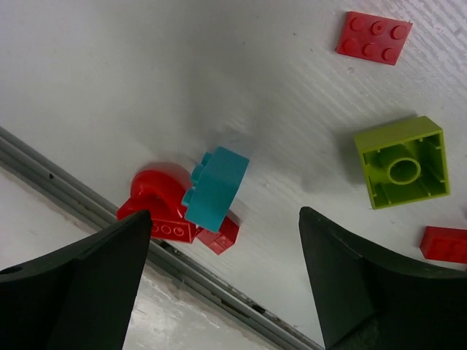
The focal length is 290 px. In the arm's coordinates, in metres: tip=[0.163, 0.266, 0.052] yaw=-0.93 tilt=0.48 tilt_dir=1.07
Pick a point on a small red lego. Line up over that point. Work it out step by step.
Small red lego: at (372, 38)
Going straight down, the gripper lands at: (224, 214)
Offset right in the picture ≈ 0.060 m
Offset up in the picture ≈ 0.082 m
Picture right, in the arm's axes = (cos(yaw), sin(yaw)) = (cos(-0.93), sin(-0.93)) = (0.598, -0.802)
Picture up, in the arm's axes = (-sin(yaw), cos(yaw)) = (0.802, 0.598)
Move = offset right × picture right + offset up × picture up = 0.060 × (0.598, -0.802) + 0.082 × (0.802, 0.598) = (0.102, 0.001) m
New position = tip + move = (0.163, 0.266) + (0.102, 0.001) = (0.265, 0.267) m
Length of the move = √(0.102² + 0.001²) = 0.102 m
Already lined up (within 0.02 m)? 0.102 ≥ 0.02, so no
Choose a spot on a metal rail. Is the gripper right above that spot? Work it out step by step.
Metal rail: at (20, 160)
Going straight down, the gripper lands at: (224, 214)
Offset right in the picture ≈ -0.156 m
Offset up in the picture ≈ 0.008 m
Picture right, in the arm's axes = (cos(yaw), sin(yaw)) = (cos(-0.93), sin(-0.93)) = (0.598, -0.802)
Picture up, in the arm's axes = (-sin(yaw), cos(yaw)) = (0.802, 0.598)
Move = offset right × picture right + offset up × picture up = -0.156 × (0.598, -0.802) + 0.008 × (0.802, 0.598) = (-0.087, 0.130) m
New position = tip + move = (0.163, 0.266) + (-0.087, 0.130) = (0.076, 0.396) m
Length of the move = √((-0.087)² + 0.130²) = 0.156 m
Lined up (within 0.02 m)? 0.156 ≥ 0.02, so no
